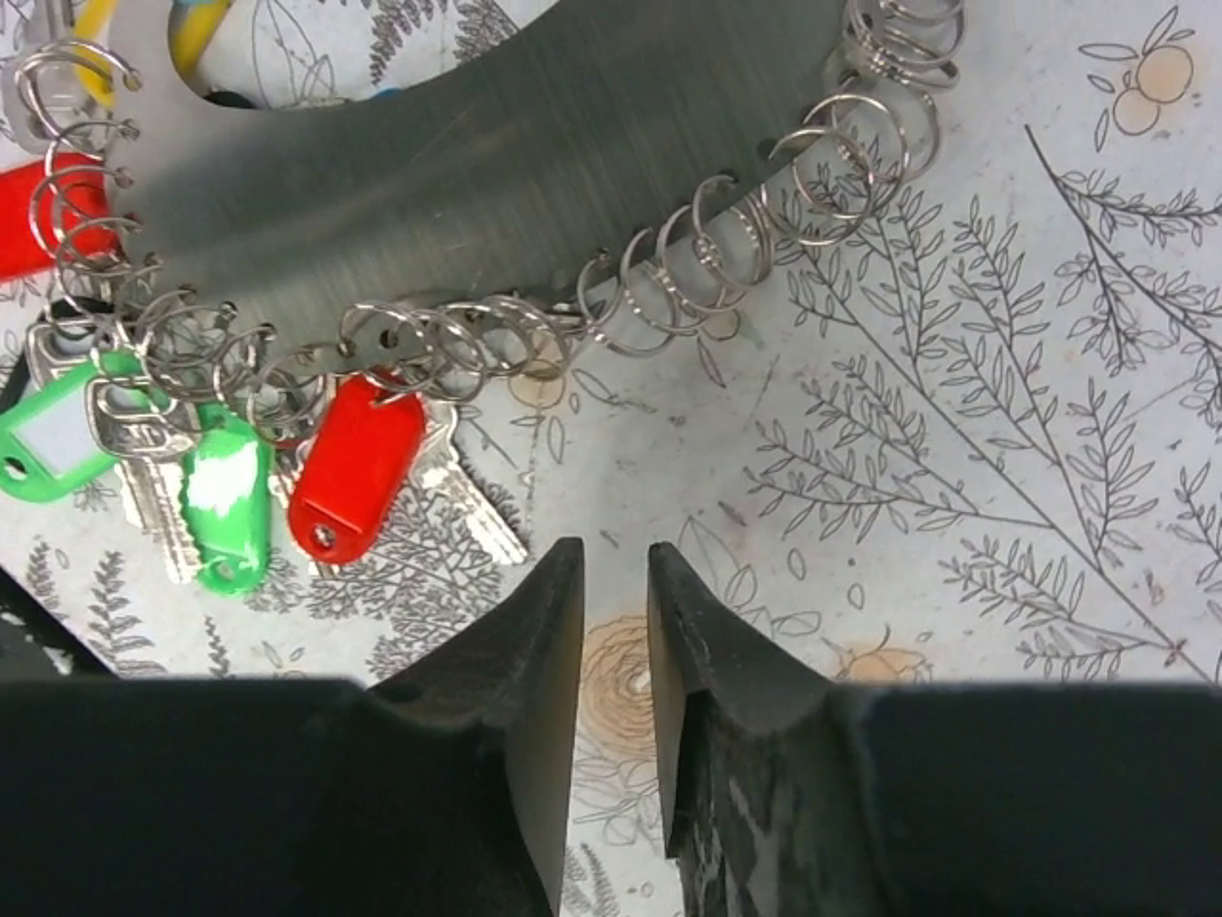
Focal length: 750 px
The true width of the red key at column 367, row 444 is 2.1 centimeters.
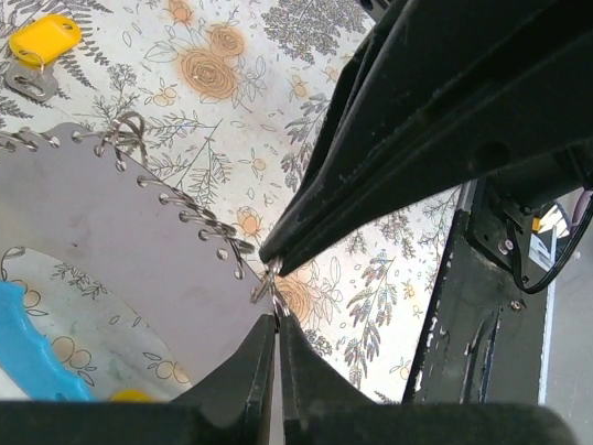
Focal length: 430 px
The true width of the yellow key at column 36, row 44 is 2.4 centimeters.
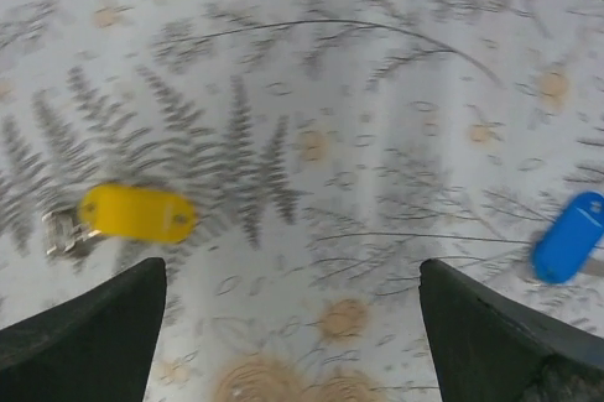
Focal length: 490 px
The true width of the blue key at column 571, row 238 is 2.2 centimeters.
